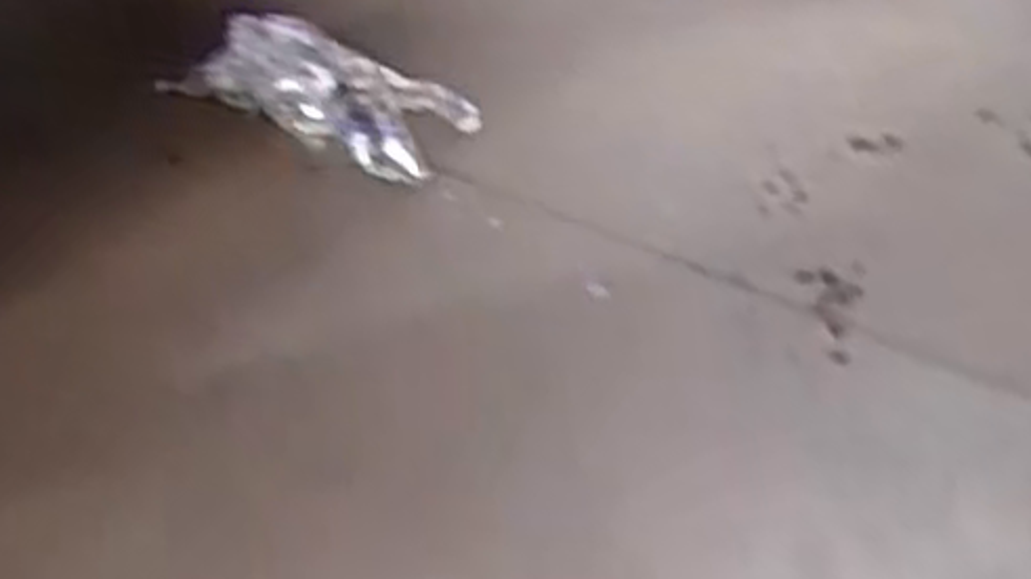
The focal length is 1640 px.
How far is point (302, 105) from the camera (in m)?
1.823
